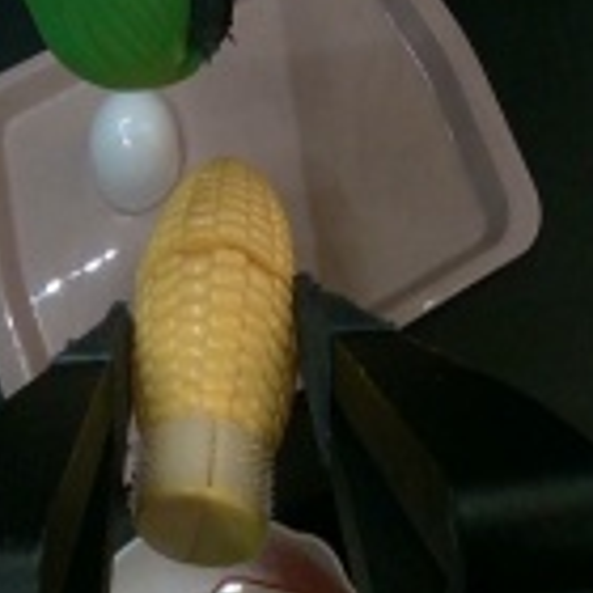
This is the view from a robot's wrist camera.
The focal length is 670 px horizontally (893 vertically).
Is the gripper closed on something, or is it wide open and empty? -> Closed on something
Depth reading at the white egg at pixel <137, 133> (inches)? Use a full sentence. -> The range from the camera to the white egg at pixel <137, 133> is 9.3 inches.
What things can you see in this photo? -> Toy corn, white egg, green object, pinkish tray, gripper, part of a pale dish
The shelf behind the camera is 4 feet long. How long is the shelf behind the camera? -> 4 feet
Guess how far the pink tray-like pan at pixel <387, 91> is from the lens. [inches] Use a full sentence. -> The pink tray-like pan at pixel <387, 91> has a depth from the camera of 11.0 inches.
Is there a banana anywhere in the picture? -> No, there is no banana in the picture.
